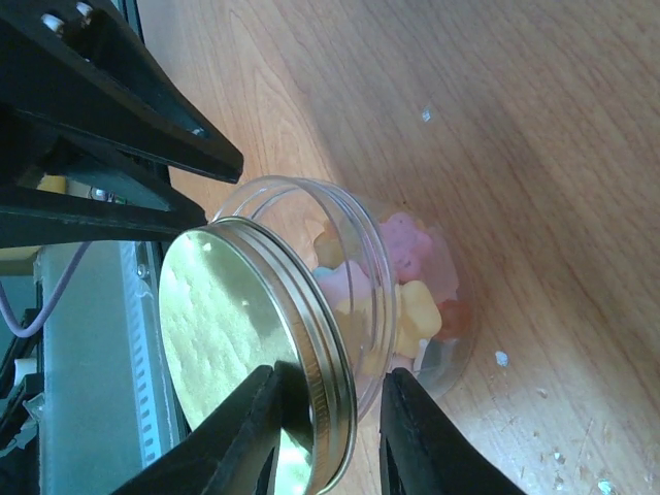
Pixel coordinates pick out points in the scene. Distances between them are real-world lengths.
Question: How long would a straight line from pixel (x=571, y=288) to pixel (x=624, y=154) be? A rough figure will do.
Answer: roughly 0.04 metres

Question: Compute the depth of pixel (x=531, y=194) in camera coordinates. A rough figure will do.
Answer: About 0.13 metres.

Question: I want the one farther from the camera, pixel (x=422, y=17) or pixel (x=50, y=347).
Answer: My answer is pixel (x=50, y=347).

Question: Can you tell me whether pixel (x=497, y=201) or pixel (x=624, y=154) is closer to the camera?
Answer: pixel (x=624, y=154)

